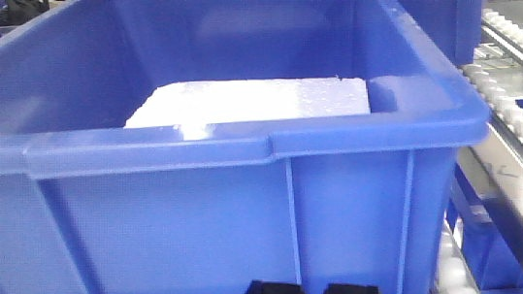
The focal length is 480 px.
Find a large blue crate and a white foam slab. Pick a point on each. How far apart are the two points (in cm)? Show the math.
Large blue crate: pixel (244, 183), depth ≈ 26.4 cm
White foam slab: pixel (252, 103), depth ≈ 50.9 cm
Gap in the image plane ≈ 10.2 cm
Depth gap = 50.9 - 26.4 = 24.5 cm
Straight-line distance = √(gap in the image plane² + depth gap²) = √(10.2² + 24.5²) = 26.5 cm
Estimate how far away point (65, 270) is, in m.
0.303
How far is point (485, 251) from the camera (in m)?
0.832
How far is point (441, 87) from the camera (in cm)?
26.7
